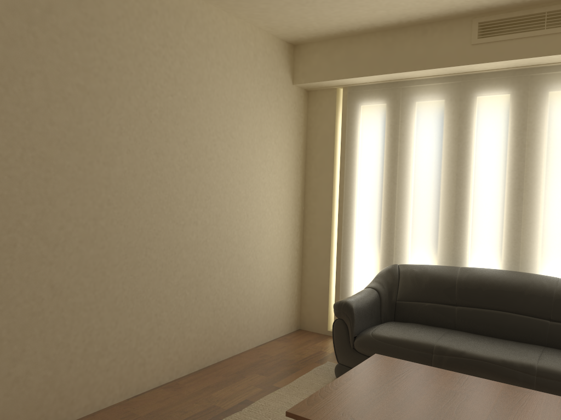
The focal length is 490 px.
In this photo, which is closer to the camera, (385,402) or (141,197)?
(385,402)

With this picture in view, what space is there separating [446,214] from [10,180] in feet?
11.4

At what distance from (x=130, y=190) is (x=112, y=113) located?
0.53 meters

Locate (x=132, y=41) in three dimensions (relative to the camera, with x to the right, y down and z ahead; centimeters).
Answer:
(-101, -115, 332)

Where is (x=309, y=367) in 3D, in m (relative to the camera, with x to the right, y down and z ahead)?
(0.25, 1.36, 4.18)

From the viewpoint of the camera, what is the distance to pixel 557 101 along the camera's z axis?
3897 mm

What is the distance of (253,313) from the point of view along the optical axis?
15.2 ft

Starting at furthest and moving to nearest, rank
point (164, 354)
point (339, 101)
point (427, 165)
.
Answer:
1. point (339, 101)
2. point (427, 165)
3. point (164, 354)

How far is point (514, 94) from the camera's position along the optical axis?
407 centimetres

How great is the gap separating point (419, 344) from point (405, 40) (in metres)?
2.60

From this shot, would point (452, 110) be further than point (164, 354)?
Yes

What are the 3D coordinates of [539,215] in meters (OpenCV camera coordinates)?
(2.12, 0.05, 3.98)

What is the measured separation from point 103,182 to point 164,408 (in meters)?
1.58

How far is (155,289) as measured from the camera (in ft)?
11.8

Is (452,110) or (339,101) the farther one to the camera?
(339,101)

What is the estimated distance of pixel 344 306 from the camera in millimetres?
3853

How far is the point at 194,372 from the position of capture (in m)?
3.97

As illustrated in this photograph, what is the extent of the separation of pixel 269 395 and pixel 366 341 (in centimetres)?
84

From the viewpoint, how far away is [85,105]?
3.05m

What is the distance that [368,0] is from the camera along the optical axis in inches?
147

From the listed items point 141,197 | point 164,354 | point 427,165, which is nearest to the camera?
point 141,197

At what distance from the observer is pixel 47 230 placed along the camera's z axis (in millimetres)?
2889

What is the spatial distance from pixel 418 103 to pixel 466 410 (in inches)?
117
